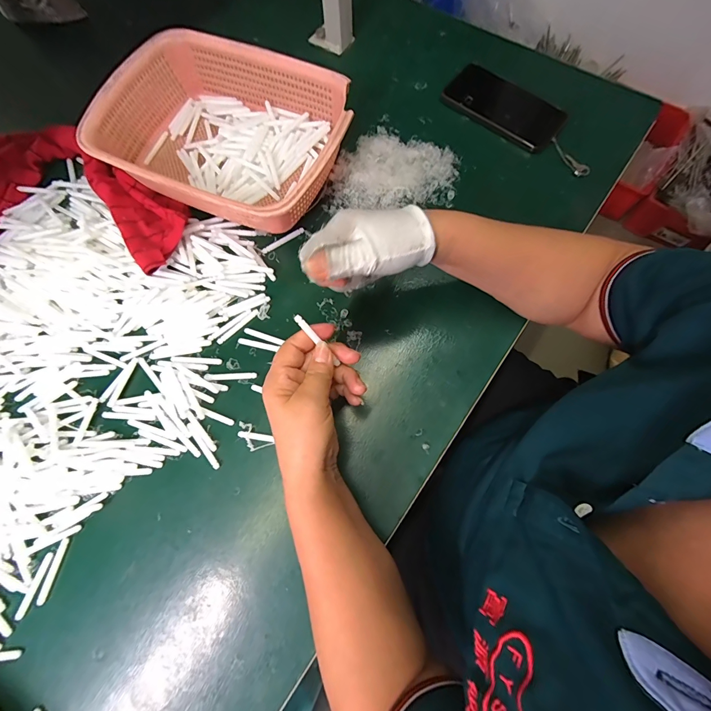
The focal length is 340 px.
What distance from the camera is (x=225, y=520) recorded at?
13.83 inches

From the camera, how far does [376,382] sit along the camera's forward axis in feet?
1.26

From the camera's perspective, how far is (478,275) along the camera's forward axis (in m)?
0.34

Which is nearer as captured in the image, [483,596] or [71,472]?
[483,596]

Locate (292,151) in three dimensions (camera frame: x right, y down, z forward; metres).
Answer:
(-0.082, -0.267, 0.451)

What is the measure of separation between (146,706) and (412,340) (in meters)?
0.43

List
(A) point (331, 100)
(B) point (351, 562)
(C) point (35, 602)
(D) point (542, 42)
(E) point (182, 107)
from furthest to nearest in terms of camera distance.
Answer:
(D) point (542, 42)
(E) point (182, 107)
(A) point (331, 100)
(C) point (35, 602)
(B) point (351, 562)

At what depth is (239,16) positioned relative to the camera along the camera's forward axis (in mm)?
560

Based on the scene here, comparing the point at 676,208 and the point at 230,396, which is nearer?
the point at 230,396

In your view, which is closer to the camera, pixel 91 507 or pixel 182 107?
pixel 91 507

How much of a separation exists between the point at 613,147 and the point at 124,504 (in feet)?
2.39

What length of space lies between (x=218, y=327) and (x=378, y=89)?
0.41 meters

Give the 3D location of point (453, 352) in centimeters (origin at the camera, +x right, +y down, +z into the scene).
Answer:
(11.1, -0.4, 38.9)

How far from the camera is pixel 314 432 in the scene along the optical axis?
0.896 feet

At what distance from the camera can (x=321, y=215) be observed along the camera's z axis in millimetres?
442

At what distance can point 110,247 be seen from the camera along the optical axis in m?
0.44

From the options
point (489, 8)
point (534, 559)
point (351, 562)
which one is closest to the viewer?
point (534, 559)

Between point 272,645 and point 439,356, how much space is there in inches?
12.81

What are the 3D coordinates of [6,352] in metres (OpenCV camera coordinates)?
(-0.409, -0.004, 0.402)

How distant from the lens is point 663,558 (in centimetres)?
17.0

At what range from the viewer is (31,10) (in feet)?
1.73

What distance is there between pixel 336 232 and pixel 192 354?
0.23 m

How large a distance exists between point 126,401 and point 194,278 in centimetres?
16.3
